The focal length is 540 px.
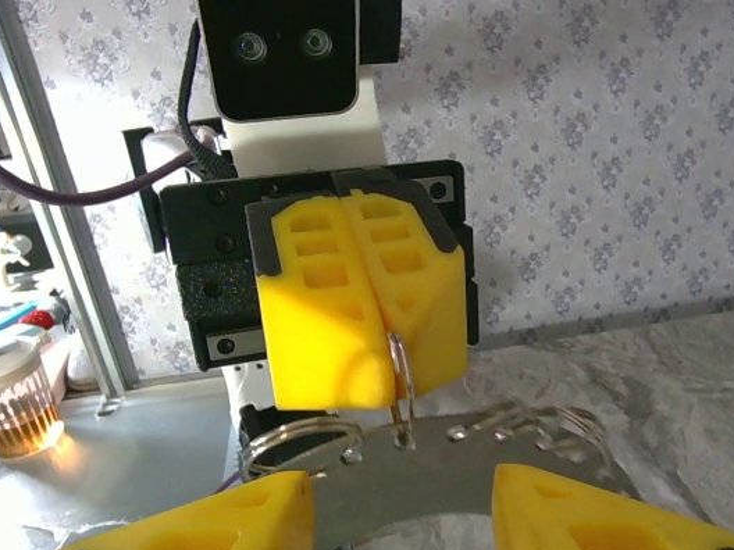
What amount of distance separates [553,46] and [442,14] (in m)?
0.150

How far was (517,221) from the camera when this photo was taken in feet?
2.512

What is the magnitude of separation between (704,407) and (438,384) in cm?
63.4

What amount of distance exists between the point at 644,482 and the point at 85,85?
742mm

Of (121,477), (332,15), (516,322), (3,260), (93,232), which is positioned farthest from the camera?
(3,260)

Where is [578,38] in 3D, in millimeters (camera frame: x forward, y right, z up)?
(680, 270, 301)

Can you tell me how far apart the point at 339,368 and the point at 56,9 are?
664mm

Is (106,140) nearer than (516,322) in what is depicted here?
Yes

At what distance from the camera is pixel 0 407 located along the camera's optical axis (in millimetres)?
625

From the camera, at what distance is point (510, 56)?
67.9 cm

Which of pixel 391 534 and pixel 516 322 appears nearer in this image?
pixel 391 534

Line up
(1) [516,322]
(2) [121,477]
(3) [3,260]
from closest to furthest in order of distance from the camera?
(2) [121,477] < (1) [516,322] < (3) [3,260]

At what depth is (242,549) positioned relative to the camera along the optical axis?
66 millimetres

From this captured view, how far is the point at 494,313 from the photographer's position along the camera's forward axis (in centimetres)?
82.0

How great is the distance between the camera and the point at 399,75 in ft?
2.203

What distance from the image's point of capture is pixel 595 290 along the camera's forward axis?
0.829 meters

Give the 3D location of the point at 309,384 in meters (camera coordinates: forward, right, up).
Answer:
(0.121, -0.013, -0.024)

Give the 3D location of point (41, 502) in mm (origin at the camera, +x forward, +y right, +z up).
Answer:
(589, -348, -244)

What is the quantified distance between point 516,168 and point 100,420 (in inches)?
25.29

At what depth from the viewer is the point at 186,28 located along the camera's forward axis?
625 mm

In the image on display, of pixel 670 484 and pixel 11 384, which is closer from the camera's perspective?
pixel 670 484

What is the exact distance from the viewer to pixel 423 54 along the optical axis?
0.666 metres

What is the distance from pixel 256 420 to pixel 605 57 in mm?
619
